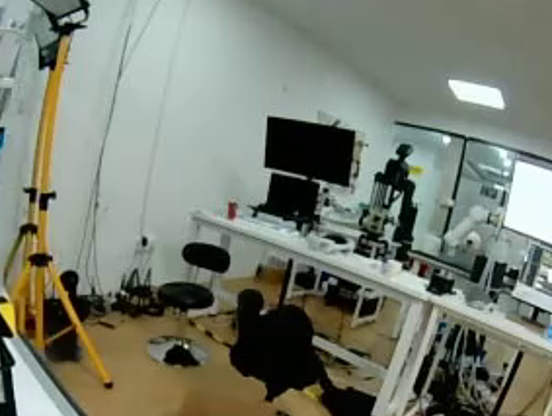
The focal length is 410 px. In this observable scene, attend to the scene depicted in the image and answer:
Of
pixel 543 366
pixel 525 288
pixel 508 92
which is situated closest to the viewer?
pixel 525 288

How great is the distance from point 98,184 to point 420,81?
12.455ft

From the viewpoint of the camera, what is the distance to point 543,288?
171.5 cm

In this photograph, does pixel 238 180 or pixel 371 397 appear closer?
pixel 371 397

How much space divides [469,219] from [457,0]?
5.472 feet

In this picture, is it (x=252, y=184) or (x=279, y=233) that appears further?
(x=252, y=184)

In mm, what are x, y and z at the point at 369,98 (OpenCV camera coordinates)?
(1222, -1492, 5260)

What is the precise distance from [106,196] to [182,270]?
38.92 inches

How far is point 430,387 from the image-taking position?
227.2 cm

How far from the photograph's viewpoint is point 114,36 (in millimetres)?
2492

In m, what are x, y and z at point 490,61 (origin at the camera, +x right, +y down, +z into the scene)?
(2.009, -1.523, 3.407)

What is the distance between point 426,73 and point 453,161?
1.67 metres

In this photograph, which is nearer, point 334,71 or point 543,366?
point 543,366

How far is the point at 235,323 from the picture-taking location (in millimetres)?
2858

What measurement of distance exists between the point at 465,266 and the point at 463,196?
2.84m

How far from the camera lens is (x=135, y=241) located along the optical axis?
2.93m

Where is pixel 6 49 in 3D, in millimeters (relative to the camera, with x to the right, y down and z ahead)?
(-1181, -819, 1508)

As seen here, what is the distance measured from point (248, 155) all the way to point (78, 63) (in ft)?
5.82

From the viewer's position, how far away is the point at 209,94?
10.665 feet

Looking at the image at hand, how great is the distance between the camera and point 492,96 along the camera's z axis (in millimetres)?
4167

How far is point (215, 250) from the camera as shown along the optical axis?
2305 mm

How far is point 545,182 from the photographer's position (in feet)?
5.63

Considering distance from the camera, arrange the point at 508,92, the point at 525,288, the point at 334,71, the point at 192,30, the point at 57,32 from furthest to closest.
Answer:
1. the point at 334,71
2. the point at 508,92
3. the point at 192,30
4. the point at 525,288
5. the point at 57,32
